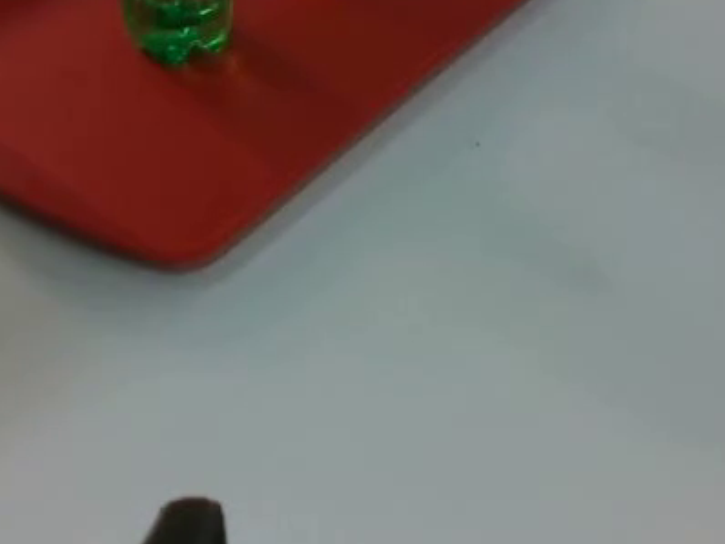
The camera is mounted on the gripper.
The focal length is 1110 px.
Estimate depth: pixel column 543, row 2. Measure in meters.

0.656 meters.

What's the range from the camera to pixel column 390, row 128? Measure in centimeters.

58.3 centimeters.

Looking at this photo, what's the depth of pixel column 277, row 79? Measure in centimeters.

60.7 centimeters.

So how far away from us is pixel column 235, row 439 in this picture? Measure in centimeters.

45.5 centimeters.

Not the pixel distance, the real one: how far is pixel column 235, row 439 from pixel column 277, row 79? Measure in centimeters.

23.2 centimeters.

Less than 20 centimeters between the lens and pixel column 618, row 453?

No.

